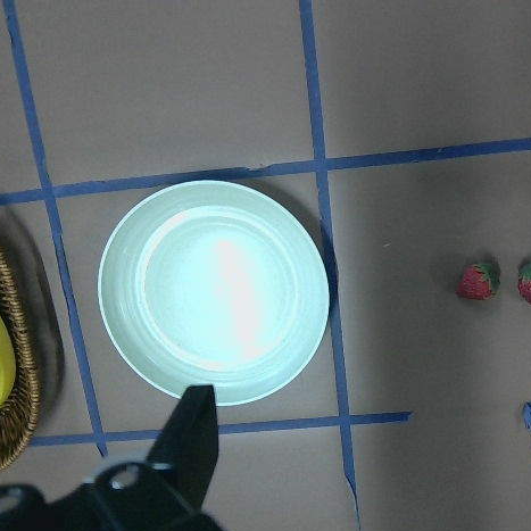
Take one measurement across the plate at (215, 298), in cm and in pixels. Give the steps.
Real size ~ 19.4 cm
Edges: (99, 271), (327, 312)
Size in pixels = sqrt((327 - 99)**2 + (312 - 271)**2) = 232 px
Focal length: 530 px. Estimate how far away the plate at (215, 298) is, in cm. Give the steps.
Distance = focal length * real size / size in pixels = 530 * 19.4 / 232 = 44.3 cm
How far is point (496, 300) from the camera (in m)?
0.466
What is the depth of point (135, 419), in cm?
50.3
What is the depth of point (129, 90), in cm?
43.2
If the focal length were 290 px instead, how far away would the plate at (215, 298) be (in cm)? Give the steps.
Distance = focal length * real size / size in pixels = 290 * 19.4 / 232 = 24.2 cm
